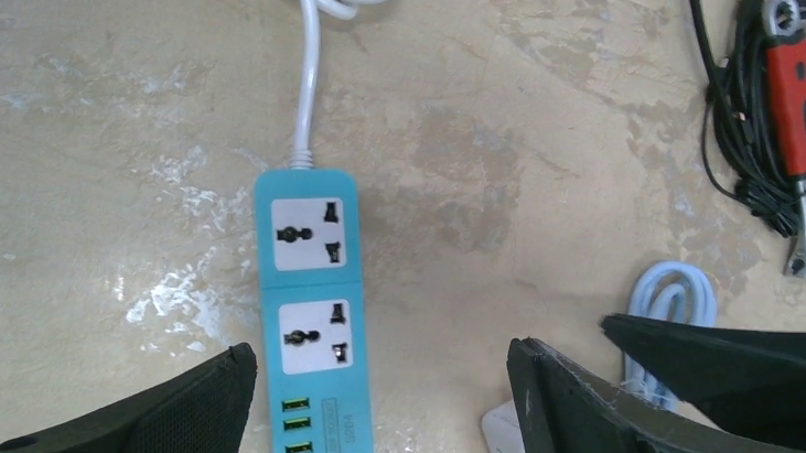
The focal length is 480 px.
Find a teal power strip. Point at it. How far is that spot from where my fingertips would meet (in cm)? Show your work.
Where the fingertips would meet: pixel (389, 346), depth ~ 14.8 cm
Teal power strip: pixel (302, 197), depth ~ 22.5 cm
Forward = object depth - fingertip depth = 22.5 - 14.8 = 7.7 cm
Right of the fingertips ~ -4.6 cm
Down from the fingertips ~ -5.8 cm
Distance = sqrt(forward**2 + right**2 + down**2) = sqrt(7.7**2 + (-4.6)**2 + (-5.8)**2) = 10.7 cm
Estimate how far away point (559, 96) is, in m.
0.307
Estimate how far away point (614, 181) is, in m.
0.323
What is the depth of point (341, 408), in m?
0.232
